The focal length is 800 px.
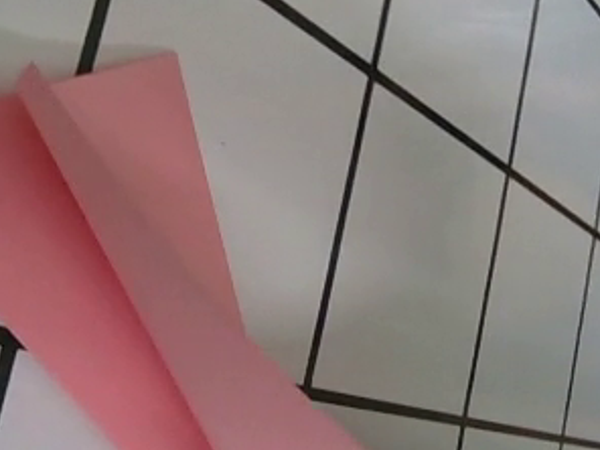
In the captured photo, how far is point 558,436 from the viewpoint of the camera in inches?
15.10

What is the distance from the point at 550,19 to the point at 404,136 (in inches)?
4.87

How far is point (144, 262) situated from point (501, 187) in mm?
185

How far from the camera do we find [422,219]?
0.281 m

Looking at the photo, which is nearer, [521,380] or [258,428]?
[258,428]

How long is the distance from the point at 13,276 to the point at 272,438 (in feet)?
0.209

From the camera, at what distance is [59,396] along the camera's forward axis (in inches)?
6.72

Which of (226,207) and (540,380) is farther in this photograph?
(540,380)

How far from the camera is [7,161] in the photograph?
0.157 metres

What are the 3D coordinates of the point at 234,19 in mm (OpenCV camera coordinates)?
(-17, -53, 204)

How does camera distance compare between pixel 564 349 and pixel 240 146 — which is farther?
pixel 564 349

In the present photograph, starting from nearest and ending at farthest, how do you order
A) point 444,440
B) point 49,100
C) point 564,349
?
1. point 49,100
2. point 444,440
3. point 564,349

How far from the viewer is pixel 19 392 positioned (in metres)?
0.163

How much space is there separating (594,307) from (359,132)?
0.714 ft

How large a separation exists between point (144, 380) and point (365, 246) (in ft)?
0.307

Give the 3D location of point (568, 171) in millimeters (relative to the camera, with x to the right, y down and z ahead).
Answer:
(122, -25, 374)

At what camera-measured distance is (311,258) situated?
234mm

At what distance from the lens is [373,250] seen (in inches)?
10.18

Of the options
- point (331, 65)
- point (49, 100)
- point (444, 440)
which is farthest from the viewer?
point (444, 440)

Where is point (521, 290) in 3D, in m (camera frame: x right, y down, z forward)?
(0.093, 0.028, 0.344)

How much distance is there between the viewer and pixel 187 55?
0.193m

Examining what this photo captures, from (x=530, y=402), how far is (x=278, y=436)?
0.713 feet

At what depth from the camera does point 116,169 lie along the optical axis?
0.179 metres
